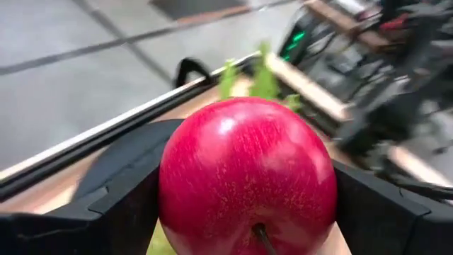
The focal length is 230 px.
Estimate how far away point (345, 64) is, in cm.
245.7
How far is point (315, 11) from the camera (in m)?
1.413
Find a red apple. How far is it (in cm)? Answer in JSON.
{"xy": [248, 173], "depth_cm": 7.6}
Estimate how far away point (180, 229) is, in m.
0.080
